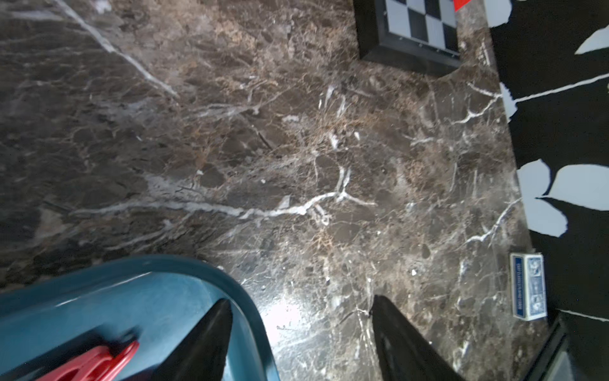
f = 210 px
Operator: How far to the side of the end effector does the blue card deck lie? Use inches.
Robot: 14.0 in right
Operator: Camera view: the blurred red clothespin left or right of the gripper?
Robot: Left
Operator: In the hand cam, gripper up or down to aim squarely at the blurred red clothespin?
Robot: Down
